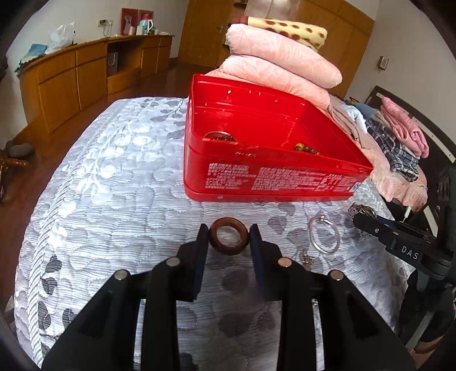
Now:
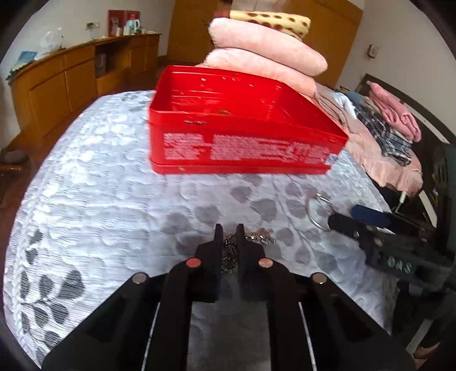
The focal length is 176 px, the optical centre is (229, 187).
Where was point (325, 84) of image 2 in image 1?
[335, 95]
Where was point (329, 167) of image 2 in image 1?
[352, 193]
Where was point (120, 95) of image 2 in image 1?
[138, 100]
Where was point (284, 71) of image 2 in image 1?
[300, 82]
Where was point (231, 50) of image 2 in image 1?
[248, 58]
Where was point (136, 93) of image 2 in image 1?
[156, 100]
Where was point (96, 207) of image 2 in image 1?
[125, 236]
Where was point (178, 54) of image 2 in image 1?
[190, 57]
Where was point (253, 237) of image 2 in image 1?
hidden
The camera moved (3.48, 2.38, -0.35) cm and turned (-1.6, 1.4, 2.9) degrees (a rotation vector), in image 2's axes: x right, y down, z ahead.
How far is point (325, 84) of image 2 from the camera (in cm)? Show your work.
In image 1: (335, 95)
Lens distortion: too large to triangulate
Depth ≈ 265.4 cm
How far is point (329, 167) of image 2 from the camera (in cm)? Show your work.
In image 1: (352, 193)
Lens distortion: too large to triangulate
Depth ≈ 22.7 cm
